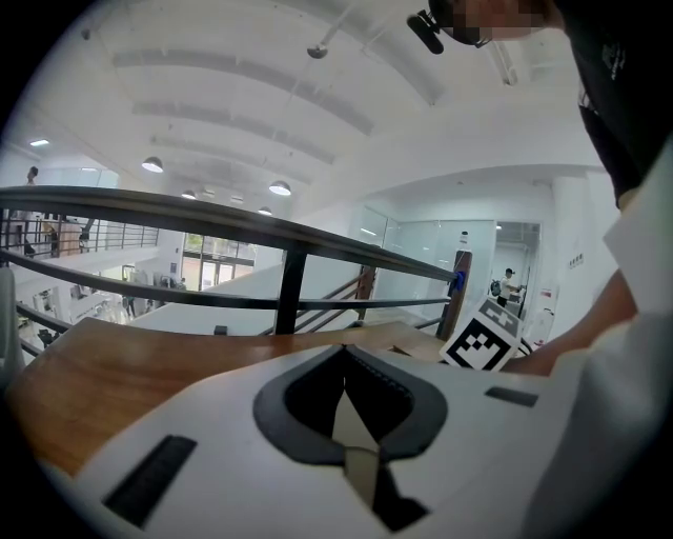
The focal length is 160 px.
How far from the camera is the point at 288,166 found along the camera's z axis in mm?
4299

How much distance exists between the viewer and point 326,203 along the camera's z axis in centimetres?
388.4

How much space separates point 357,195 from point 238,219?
2942mm

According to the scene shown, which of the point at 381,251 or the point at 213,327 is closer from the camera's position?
the point at 381,251

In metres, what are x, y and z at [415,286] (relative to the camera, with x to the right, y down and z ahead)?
(1.945, 0.451, 3.789)

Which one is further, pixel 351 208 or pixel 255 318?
pixel 351 208

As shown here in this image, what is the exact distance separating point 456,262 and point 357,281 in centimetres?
146.2

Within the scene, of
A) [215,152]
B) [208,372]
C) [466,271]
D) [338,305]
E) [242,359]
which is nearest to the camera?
[208,372]

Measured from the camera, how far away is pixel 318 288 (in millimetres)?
2144

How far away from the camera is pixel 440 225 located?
131.77 inches

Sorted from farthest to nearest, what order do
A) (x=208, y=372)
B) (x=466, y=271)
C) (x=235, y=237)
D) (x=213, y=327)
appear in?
(x=213, y=327) > (x=466, y=271) > (x=235, y=237) > (x=208, y=372)

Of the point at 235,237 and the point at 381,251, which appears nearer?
the point at 235,237

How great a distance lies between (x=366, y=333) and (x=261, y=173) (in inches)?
230.66

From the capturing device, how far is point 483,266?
8.213 ft

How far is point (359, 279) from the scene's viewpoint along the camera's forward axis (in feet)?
8.272

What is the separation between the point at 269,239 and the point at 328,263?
1807mm

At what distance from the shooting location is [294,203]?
599.8cm

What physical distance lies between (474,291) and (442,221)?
174.7 cm

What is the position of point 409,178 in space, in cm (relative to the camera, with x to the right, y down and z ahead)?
(98.1, -126.9, 193.6)

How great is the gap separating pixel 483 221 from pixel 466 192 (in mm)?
784

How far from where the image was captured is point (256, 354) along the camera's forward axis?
0.951 ft

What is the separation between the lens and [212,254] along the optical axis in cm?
549.8

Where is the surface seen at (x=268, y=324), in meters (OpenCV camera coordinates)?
(-0.901, 0.711, 1.868)
